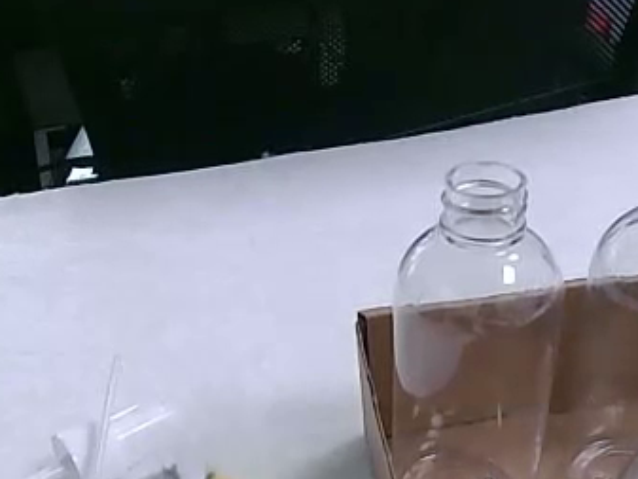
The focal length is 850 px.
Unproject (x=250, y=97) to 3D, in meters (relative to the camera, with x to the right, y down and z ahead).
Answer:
(-0.054, -0.112, 0.684)

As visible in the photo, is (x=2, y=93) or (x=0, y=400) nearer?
(x=0, y=400)

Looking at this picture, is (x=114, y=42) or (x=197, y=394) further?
(x=114, y=42)

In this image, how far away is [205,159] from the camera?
0.732 metres

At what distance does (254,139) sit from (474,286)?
0.520 meters

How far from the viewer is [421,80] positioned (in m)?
0.683

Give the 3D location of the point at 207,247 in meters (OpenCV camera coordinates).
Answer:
(-0.054, 0.004, 0.412)

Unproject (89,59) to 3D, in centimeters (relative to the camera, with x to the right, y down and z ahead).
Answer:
(-17.4, -13.6, 65.0)

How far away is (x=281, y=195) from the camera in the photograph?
0.448 m

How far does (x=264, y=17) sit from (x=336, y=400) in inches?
15.17

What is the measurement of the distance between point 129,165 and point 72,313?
37.7cm

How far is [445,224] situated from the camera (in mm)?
214

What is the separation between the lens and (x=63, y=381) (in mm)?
335

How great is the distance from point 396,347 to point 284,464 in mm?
79

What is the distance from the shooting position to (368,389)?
0.865ft

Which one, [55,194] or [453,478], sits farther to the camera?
[55,194]

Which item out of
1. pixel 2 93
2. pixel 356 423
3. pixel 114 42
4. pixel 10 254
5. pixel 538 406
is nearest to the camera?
pixel 538 406

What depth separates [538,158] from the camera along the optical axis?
0.461 m

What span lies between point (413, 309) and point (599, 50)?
0.521 meters

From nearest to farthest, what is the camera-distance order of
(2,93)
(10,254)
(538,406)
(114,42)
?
1. (538,406)
2. (10,254)
3. (114,42)
4. (2,93)

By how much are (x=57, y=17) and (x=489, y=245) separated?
494 mm

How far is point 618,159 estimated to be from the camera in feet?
1.483

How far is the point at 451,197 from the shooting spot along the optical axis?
21.1 cm
